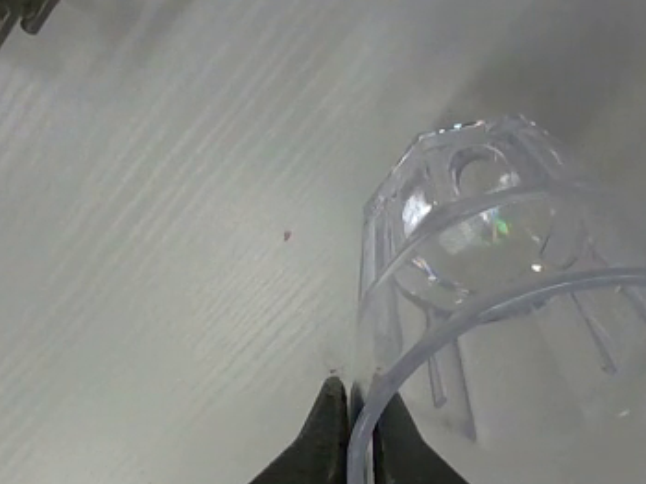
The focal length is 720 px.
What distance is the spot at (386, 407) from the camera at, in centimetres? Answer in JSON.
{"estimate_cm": 12.1}

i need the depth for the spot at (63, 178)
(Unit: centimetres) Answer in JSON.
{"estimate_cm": 23.4}

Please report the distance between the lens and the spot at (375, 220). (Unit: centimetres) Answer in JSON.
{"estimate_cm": 24.1}

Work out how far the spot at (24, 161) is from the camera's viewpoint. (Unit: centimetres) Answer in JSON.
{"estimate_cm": 23.1}

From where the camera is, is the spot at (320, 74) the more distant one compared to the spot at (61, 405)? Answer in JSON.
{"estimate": false}

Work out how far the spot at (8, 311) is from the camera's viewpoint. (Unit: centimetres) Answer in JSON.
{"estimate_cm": 25.1}

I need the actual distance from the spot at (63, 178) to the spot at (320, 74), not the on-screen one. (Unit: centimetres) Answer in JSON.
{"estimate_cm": 8.7}

